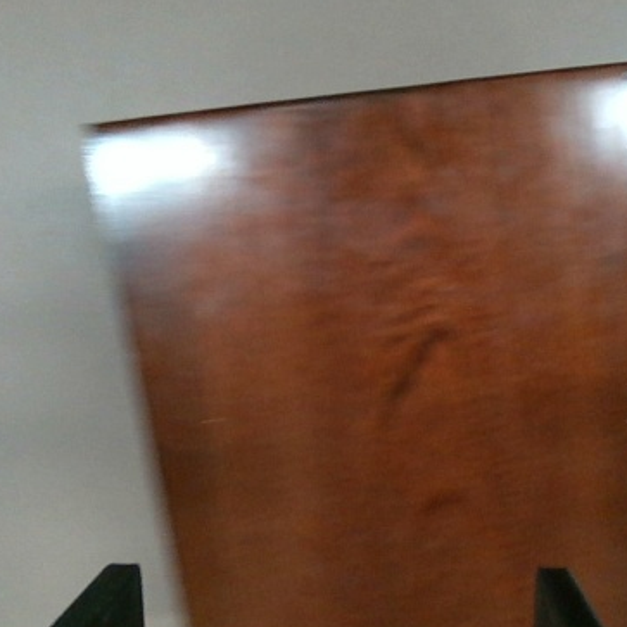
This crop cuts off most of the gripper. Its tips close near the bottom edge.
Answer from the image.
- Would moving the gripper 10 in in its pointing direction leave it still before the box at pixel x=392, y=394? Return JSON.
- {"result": false}
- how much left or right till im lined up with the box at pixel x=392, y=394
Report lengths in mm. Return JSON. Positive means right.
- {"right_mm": 16}
